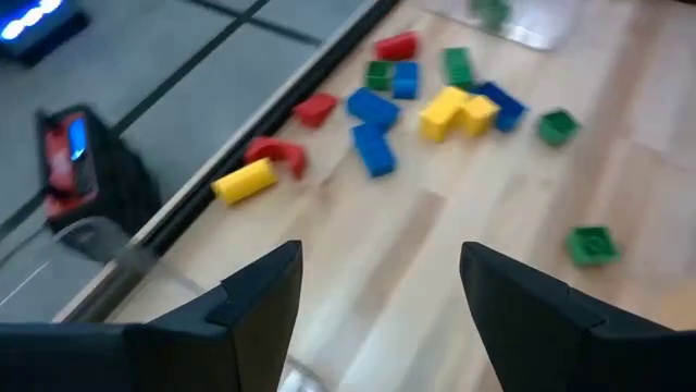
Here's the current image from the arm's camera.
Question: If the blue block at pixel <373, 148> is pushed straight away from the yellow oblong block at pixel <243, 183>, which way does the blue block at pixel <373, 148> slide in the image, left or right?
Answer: right

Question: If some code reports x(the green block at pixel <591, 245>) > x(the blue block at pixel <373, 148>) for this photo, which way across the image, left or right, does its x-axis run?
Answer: right

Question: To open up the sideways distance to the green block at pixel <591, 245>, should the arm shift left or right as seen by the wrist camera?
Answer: left

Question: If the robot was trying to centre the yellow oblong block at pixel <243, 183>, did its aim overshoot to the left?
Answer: no

